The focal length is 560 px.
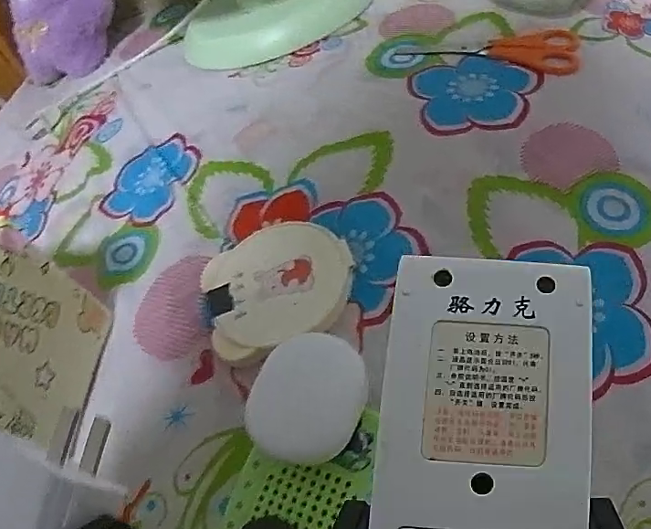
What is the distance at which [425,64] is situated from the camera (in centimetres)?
36.9

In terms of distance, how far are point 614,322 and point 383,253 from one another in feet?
0.380

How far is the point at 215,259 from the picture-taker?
30.2 cm

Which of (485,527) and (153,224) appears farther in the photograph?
(153,224)

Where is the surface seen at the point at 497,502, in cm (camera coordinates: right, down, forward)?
(3.2, 4.5, 9.6)

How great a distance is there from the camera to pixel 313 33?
423 mm

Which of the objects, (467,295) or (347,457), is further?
(347,457)

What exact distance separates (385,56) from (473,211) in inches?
6.59

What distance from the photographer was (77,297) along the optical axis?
0.935 ft

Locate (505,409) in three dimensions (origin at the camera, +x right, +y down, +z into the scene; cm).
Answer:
(3.5, 2.9, 10.4)

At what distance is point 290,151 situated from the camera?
34.9cm

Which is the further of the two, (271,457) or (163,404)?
(163,404)

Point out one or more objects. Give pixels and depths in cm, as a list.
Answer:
- white remote control (482,443): 10.2 cm

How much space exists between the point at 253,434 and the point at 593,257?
173 mm

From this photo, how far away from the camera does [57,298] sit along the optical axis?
10.66 inches

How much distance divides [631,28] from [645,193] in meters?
0.175

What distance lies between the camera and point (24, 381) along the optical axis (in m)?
0.242

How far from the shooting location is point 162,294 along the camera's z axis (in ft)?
1.023
